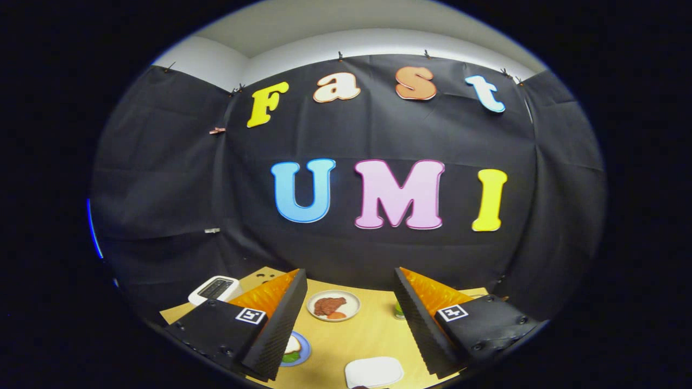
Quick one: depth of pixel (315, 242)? Close to 776 mm.
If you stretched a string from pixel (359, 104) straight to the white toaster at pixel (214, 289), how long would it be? Approximately 1001 mm.
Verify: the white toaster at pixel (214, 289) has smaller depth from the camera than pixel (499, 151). yes
